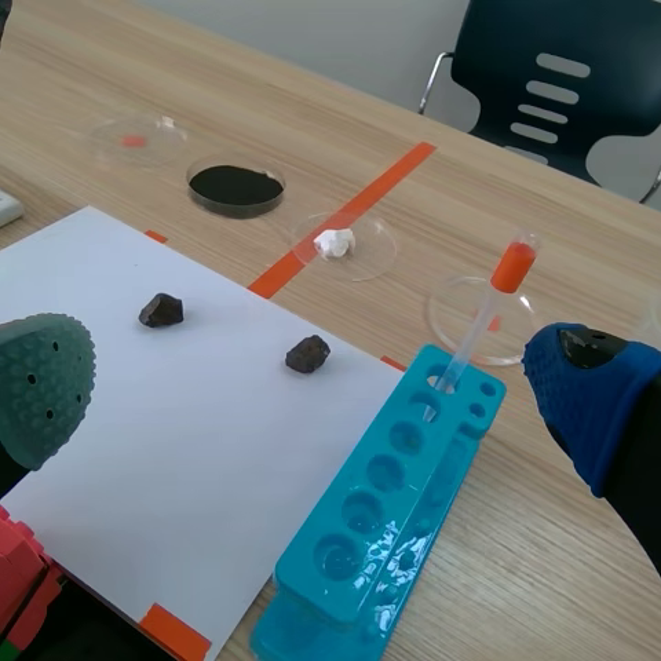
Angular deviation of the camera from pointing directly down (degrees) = 43
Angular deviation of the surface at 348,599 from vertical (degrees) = 86
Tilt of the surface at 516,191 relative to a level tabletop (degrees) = 0
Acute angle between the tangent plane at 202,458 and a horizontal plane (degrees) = 1
